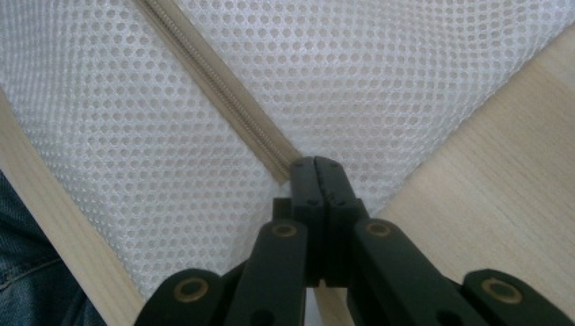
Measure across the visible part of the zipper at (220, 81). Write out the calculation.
Actual size ≈ 1.4 cm
Edges: (205, 94), (232, 72)
Apparent size = √((232 − 205)² + (94 − 72)²) = 35 px
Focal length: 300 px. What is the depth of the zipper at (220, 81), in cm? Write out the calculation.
Depth = focal length × actual size / apparent size = 300 × 1.4 / 35 = 12.0 cm
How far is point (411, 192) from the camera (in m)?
0.106
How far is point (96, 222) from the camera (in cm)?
10.7
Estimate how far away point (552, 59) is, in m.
0.104
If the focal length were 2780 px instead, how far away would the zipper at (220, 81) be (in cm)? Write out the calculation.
Depth = focal length × actual size / apparent size = 2780 × 1.4 / 35 = 111.2 cm
